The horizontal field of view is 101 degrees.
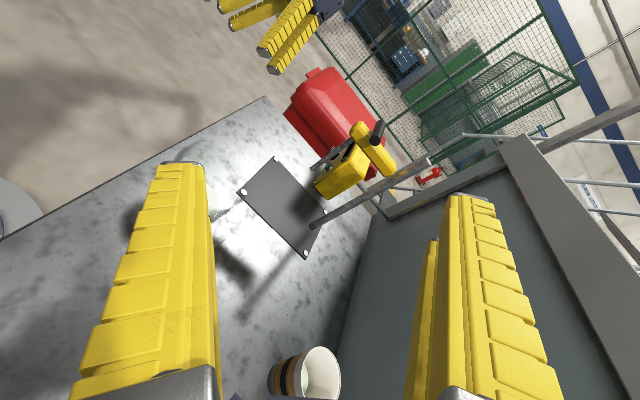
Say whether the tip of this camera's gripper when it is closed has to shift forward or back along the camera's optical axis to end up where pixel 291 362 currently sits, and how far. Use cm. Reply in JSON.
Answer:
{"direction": "forward", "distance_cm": 30.7}

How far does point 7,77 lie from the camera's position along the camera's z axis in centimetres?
113.1

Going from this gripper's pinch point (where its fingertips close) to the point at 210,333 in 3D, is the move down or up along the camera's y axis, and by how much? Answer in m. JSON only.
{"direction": "down", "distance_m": 0.025}

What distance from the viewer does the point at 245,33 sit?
2678 mm

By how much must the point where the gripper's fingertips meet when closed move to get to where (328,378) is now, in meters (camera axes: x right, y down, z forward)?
(0.013, 0.309, 0.324)

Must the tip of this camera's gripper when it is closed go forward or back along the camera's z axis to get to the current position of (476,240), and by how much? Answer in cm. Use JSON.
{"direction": "back", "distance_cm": 4.5}

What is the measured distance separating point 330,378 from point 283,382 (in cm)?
8.4

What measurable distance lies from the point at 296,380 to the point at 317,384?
0.083 m

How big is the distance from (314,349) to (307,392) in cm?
9.6

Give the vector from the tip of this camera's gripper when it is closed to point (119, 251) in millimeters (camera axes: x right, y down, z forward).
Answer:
(-312, 74, 265)

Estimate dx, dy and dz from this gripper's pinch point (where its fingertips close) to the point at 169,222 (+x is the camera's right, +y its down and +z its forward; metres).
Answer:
(-0.053, 0.002, -0.058)

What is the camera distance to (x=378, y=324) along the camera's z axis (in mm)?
598

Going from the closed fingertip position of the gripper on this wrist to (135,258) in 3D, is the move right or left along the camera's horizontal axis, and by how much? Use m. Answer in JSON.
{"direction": "left", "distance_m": 0.054}

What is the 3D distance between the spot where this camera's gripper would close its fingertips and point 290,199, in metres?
0.593

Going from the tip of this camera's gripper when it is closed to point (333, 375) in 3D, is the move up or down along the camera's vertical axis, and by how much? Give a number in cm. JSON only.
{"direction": "down", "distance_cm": 30.1}

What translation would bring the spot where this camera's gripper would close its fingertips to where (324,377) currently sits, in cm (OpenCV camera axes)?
(0.6, 31.1, 32.9)

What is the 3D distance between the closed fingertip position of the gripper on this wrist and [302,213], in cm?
59.9

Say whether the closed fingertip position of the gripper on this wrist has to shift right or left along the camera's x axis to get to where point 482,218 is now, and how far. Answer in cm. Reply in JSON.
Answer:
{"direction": "right", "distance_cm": 6.8}

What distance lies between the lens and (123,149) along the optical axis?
1.337m

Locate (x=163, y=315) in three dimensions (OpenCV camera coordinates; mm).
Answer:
(-36, 27, 62)
